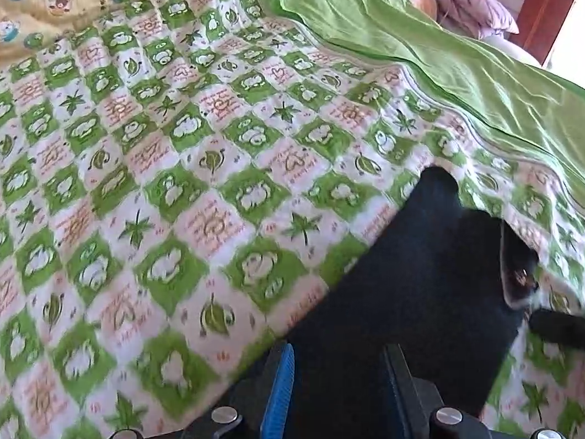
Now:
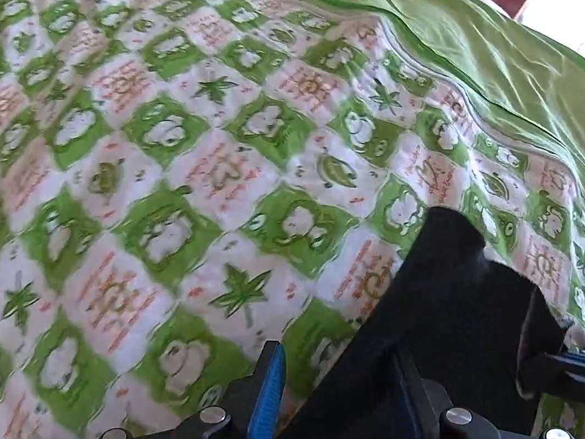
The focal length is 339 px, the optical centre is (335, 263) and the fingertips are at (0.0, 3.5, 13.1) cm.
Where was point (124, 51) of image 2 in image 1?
[218, 82]
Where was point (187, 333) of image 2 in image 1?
[262, 248]
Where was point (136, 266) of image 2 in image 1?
[231, 209]
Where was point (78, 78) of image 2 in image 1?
[184, 96]
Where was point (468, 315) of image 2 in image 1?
[451, 264]
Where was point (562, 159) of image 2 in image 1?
[547, 164]
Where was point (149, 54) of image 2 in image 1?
[237, 86]
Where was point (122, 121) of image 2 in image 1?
[222, 126]
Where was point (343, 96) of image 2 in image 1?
[373, 121]
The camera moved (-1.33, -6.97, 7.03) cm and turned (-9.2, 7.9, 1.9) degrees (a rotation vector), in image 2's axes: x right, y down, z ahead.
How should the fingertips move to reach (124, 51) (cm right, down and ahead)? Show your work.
In image 1: (218, 82)
Lens distortion: too large to triangulate
Depth by eye ≈ 16.2 cm
Right of the camera ≈ -14.2 cm
Down from the camera ≈ -14.4 cm
From the fingertips = (right, down, depth) − fingertips = (-14.2, -14.4, 16.2) − (0.0, 3.5, 13.1) = (-14.2, -17.9, 3.1) cm
Would closing now pinch that exact spot? no
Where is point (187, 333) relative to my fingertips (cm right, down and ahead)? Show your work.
In image 1: (262, 248)
Lens distortion: significant, but it mostly cancels in the depth
With the camera's turn undone = (262, 248) rotated by (9.2, -7.9, -1.9) degrees = (208, 194)
Disparity in y = 194 − 333 = -139 px
Pixels from centre = 194 − 263 = -69 px
Depth = (focal length × move down − pixels from centre × move ahead) / disparity = (339 × (-6.97) − (-69) × 7.03) / (-139) = (-2362.83 − (-485.07)) / (-139) = -1877.76 / (-139) = 13.5 cm
Right of the camera ≈ -6.4 cm
Down from the camera ≈ 3.0 cm
From the fingertips = (right, down, depth) − fingertips = (-6.4, 3.0, 13.5) − (0.0, 3.5, 13.1) = (-6.4, -0.5, 0.4) cm
Would closing now pinch that exact spot? no
